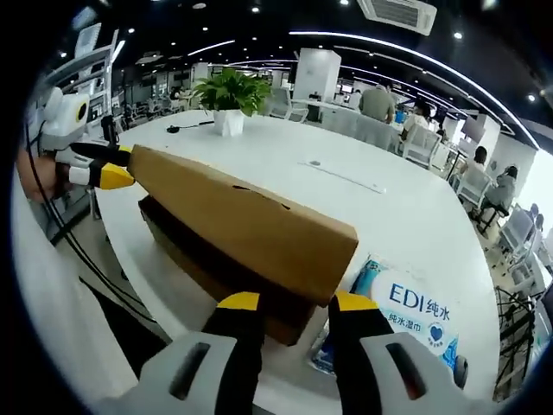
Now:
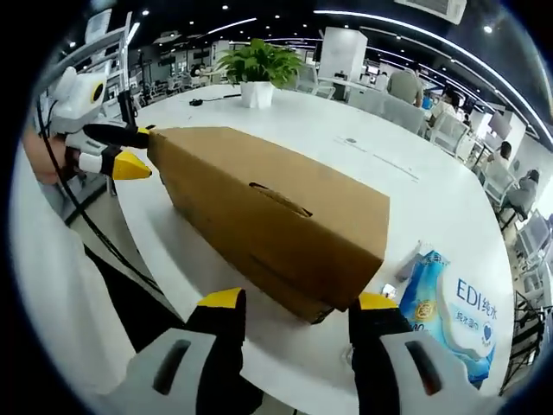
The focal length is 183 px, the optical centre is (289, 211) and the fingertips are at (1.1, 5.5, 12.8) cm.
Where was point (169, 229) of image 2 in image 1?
[151, 264]
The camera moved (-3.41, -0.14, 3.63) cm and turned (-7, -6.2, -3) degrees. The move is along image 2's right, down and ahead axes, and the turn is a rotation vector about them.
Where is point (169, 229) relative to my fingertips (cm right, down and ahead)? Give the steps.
Match in image 1: (151, 264)
Lens distortion: too large to triangulate
Depth by eye ≈ 24.6 cm
Right of the camera ≈ -19.1 cm
Down from the camera ≈ 2.9 cm
Offset = (right, down, depth) - fingertips = (-19.1, 2.9, 24.6) - (1.1, 5.5, 12.8) = (-20.2, -2.6, 11.8) cm
Is that point where the fingertips would close? no
